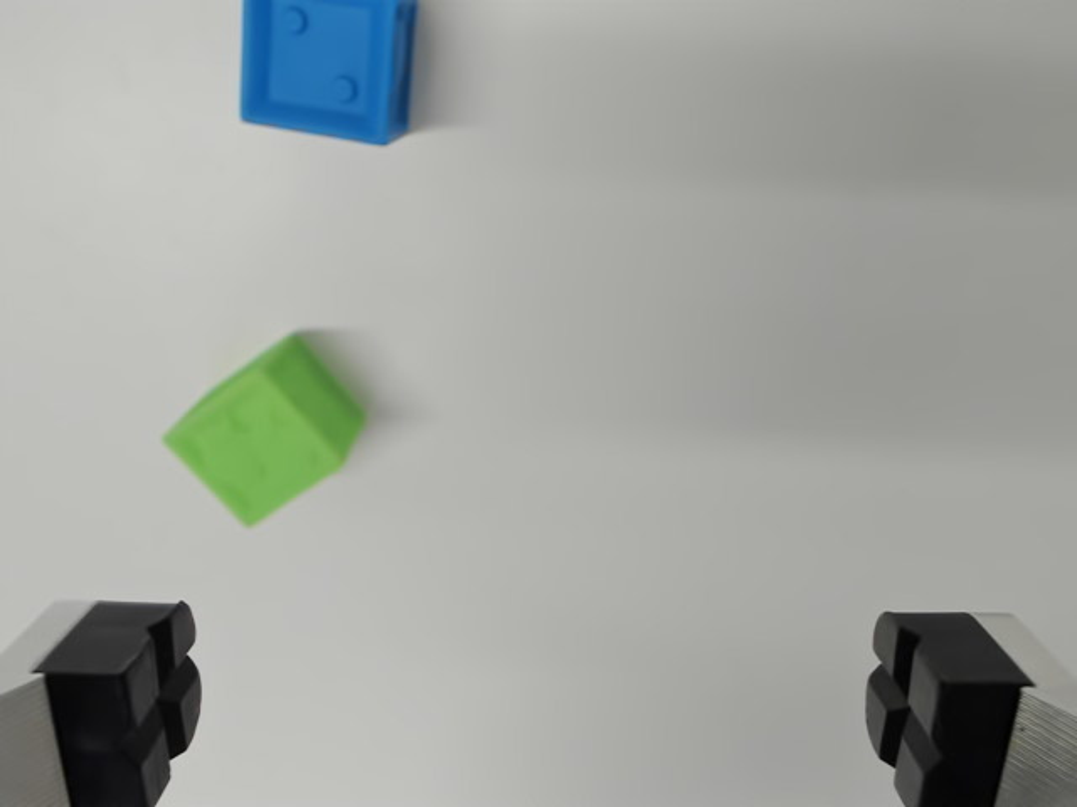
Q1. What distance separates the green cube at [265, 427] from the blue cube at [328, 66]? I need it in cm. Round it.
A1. 15cm

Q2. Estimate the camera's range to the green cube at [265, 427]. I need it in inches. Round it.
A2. 14in

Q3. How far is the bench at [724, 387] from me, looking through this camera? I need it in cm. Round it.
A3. 41cm

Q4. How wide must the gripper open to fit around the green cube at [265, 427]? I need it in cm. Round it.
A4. 7cm

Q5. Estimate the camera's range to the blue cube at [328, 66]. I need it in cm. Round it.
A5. 31cm

